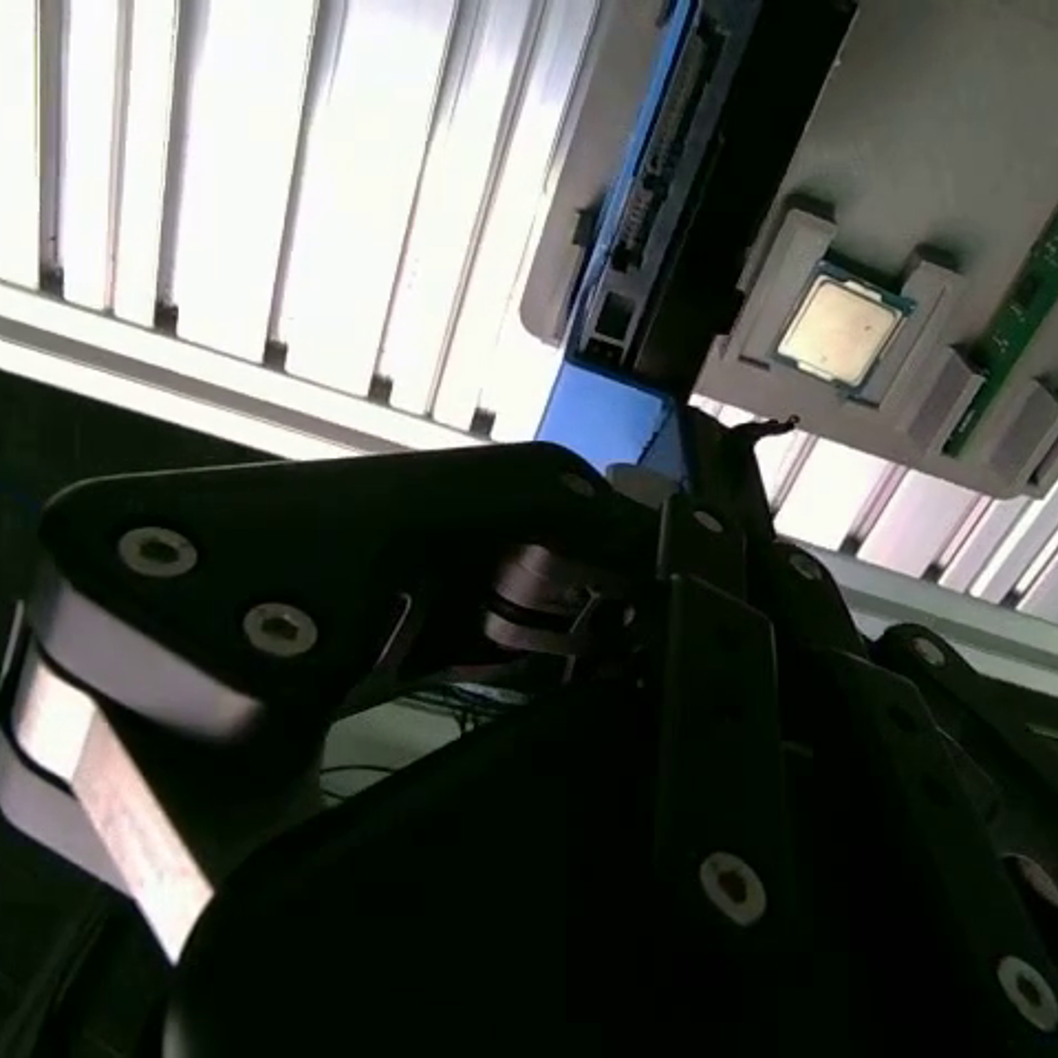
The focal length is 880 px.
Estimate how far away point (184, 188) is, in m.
0.289
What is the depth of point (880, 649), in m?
0.119
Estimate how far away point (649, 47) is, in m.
0.257
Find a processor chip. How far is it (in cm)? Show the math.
Location: (845, 320)
Endpoints: (816, 375), (865, 286)
Span in the image = sqrt((865 - 816)**2 + (375 - 286)**2) = 102 px
Actual span ~ 3.3 cm
Distance = focal length * actual span / span in the image = 880 * 3.3 / 102 = 28.5 cm
